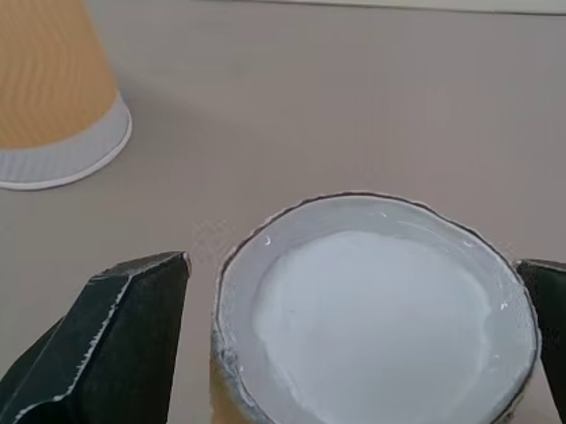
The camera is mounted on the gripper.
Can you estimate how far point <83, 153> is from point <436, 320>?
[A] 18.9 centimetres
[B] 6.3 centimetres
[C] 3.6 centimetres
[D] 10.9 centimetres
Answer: [A] 18.9 centimetres
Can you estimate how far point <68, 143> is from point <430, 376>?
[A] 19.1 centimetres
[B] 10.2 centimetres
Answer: [A] 19.1 centimetres
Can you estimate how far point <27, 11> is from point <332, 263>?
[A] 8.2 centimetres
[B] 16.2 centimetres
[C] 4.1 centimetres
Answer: [B] 16.2 centimetres
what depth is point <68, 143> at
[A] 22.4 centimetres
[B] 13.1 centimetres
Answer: [A] 22.4 centimetres
